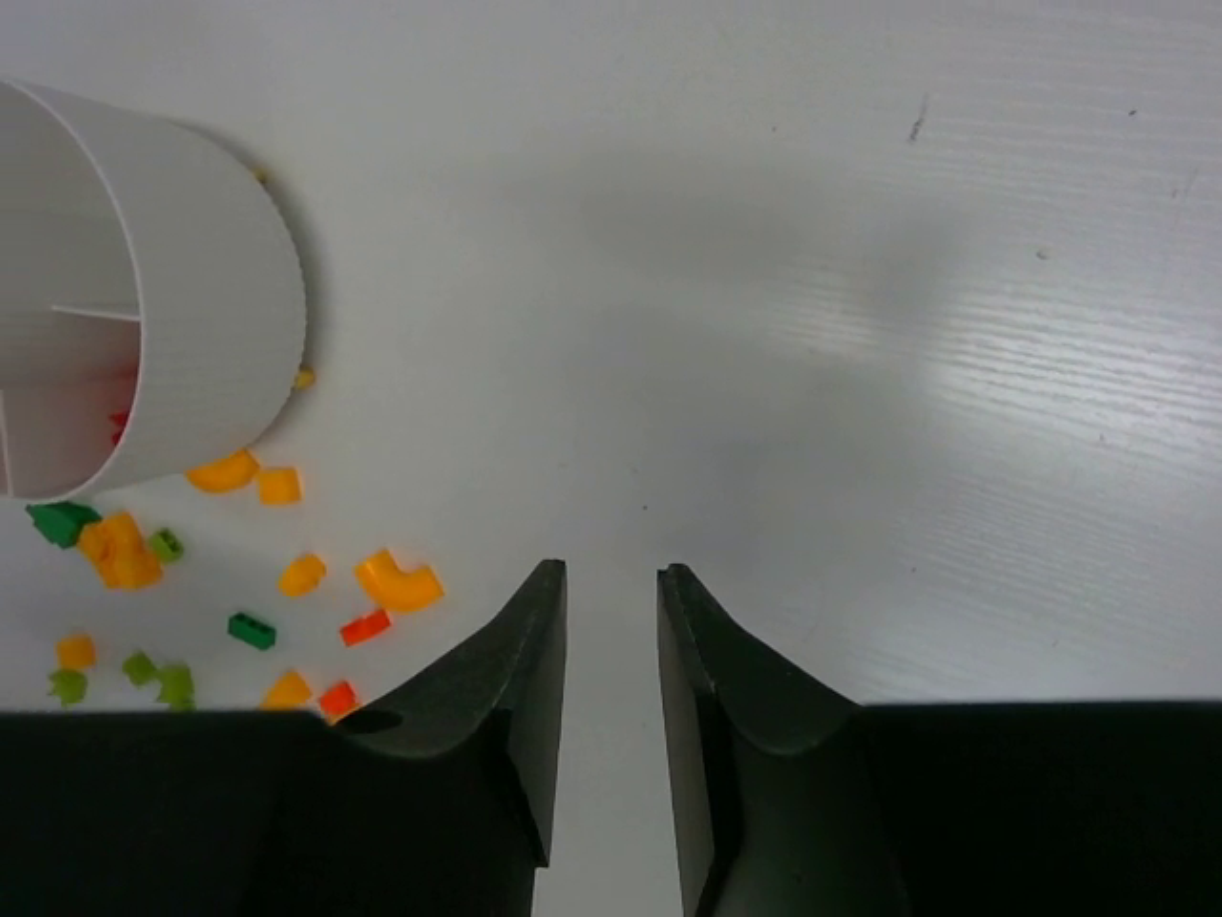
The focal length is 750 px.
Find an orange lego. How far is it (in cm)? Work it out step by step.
Location: (302, 574)
Edge pixels: (286, 593), (320, 559)
Span in pixels = sqrt((320 - 286)**2 + (593 - 559)**2) = 48 px
Physical span ~ 2.1 cm
Distance = focal length * physical span / span in pixels = 750 * 2.1 / 48 = 32.8 cm
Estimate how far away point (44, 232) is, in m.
0.26
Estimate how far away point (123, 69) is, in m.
0.34
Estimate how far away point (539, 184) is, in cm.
28.5
